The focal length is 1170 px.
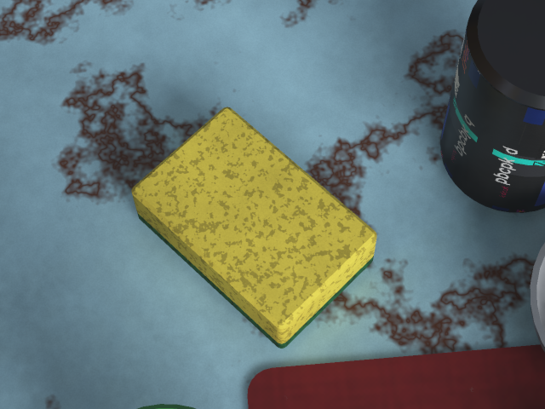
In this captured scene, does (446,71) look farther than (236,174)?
Yes

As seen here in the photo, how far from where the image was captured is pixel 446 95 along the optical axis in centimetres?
62.6

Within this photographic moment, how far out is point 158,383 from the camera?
56.0 centimetres

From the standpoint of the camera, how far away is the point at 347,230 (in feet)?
1.834

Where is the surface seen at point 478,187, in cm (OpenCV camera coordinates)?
(10.2, -0.9, 58.1)

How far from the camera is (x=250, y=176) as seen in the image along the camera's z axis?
1.877 ft

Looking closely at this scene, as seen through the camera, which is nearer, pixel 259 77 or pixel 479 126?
pixel 479 126

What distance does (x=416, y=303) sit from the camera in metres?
0.575

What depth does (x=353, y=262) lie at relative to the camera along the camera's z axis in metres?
0.557

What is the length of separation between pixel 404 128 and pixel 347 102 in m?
0.034

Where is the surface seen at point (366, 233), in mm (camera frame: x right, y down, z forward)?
(45, 14, 558)

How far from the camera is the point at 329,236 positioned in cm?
55.8

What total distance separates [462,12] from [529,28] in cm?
13.9

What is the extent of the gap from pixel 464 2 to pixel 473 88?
144 mm

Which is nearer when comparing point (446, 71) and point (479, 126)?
point (479, 126)

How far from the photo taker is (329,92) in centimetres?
62.8

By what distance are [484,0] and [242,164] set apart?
0.141m

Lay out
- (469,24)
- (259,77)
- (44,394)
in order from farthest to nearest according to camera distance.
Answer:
(259,77), (44,394), (469,24)

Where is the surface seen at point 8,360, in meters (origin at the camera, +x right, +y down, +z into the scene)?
(-0.127, 0.075, 0.566)

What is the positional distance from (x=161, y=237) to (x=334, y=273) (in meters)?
0.094

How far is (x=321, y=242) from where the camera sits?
55.6 cm

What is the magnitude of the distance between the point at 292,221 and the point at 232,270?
3.8cm

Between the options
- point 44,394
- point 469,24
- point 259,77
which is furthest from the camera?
point 259,77
